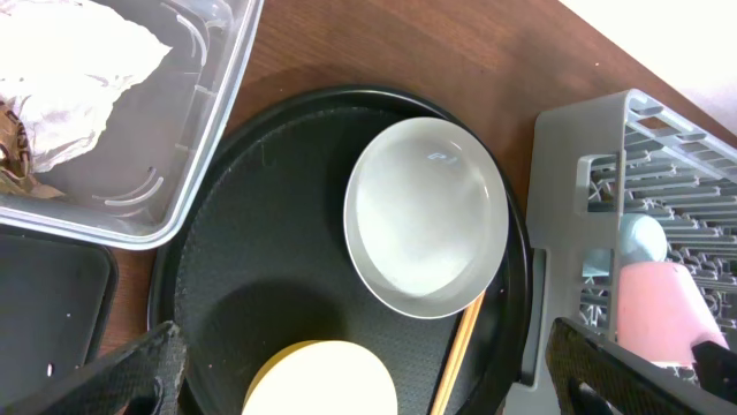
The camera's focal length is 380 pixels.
* **distance from the point at (198, 108) to the white napkin near (69, 69):** 3.0 in.
* **distance between the point at (465, 72) and the point at (268, 72):** 8.6 in.
* **farther object (the white napkin near (69, 69) | the point at (465, 72)):** The point at (465, 72).
* **depth of the point at (719, 194):** 20.0 in.
* **the point at (138, 271) ↔ the point at (306, 339) distance:** 5.4 in.
* **straight-line distance the point at (428, 194) to the point at (719, 194):** 17.4 in.
* **more remote of the point at (306, 339) and the point at (138, 271):** The point at (306, 339).
